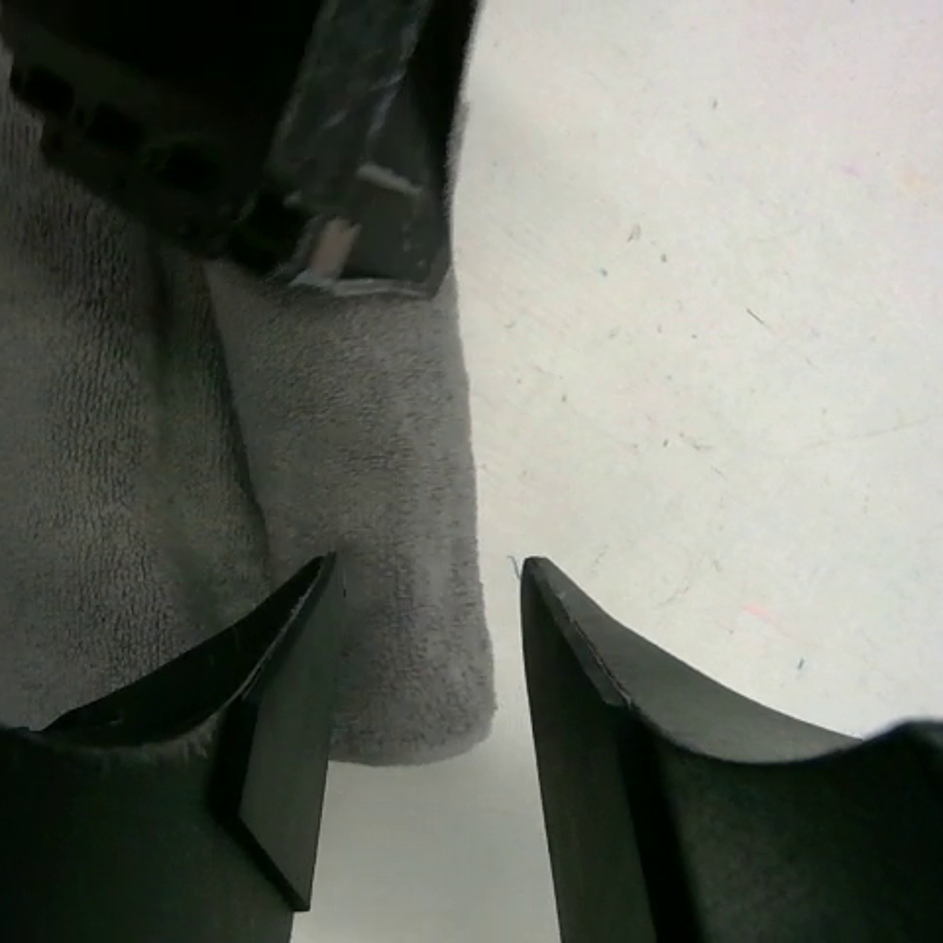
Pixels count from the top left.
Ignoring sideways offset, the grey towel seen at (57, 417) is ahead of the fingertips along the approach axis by 5.2 centimetres.
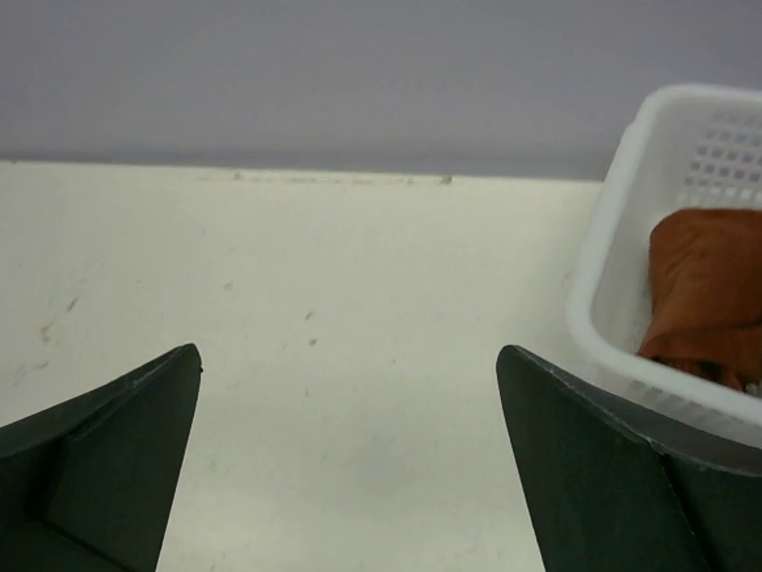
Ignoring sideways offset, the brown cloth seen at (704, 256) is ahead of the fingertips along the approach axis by 15.5 centimetres.
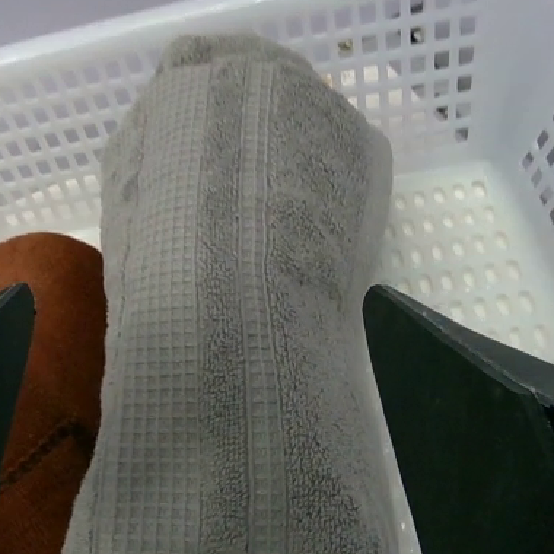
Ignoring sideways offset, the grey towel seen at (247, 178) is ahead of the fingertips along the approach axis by 5.3 centimetres.
